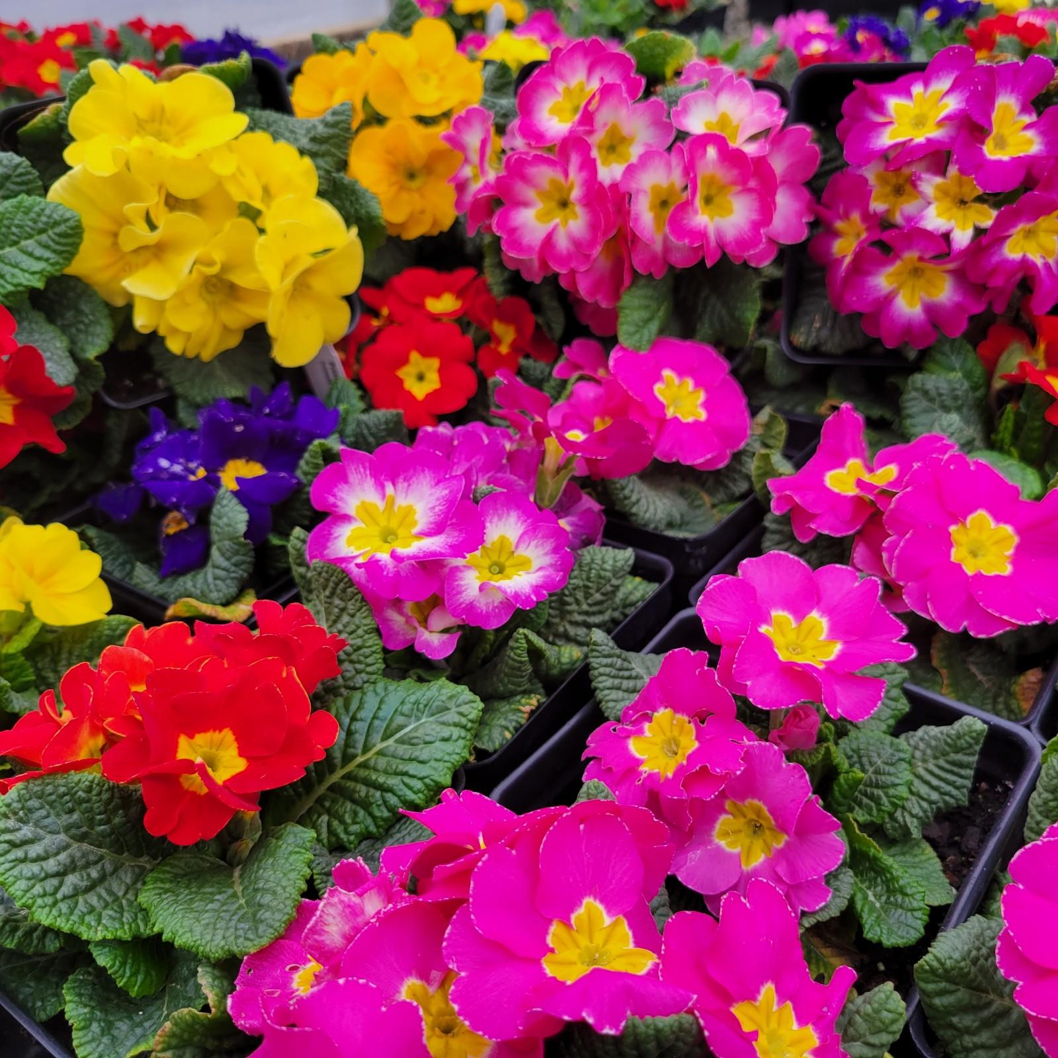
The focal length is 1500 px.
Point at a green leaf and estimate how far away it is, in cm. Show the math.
Location: (383, 759)
Edge pixels: (301, 822), (469, 692)
Size in the image = sqrt((469 - 301)^2 + (822 - 692)^2) = 212 px
True size ≈ 5.3 cm
Depth = focal length * true size / size in the image = 1500 * 5.3 / 212 = 37.5 cm
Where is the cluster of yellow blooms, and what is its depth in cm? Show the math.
Location: (202, 218)
Edge pixels: (77, 102), (333, 341)
Size in the image = sqrt((333 - 77)^2 + (341 - 102)^2) = 350 px
True size ≈ 10.7 cm
Depth = focal length * true size / size in the image = 1500 * 10.7 / 350 = 45.9 cm
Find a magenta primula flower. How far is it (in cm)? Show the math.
Location: (565, 926)
Edge pixels: (479, 1031), (652, 816)
Size in the image = sqrt((652 - 479)^2 + (1031 - 816)^2) = 276 px
True size ≈ 5.8 cm
Depth = focal length * true size / size in the image = 1500 * 5.8 / 276 = 31.5 cm
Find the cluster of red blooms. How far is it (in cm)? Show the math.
Location: (436, 342)
Edge pixels: (345, 361), (535, 321)
Size in the image = sqrt((535 - 345)^2 + (361 - 321)^2) = 194 px
True size ≈ 6.9 cm
Depth = focal length * true size / size in the image = 1500 * 6.9 / 194 = 53.4 cm
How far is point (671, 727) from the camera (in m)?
0.367
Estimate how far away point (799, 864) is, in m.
0.355
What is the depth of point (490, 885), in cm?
30.8
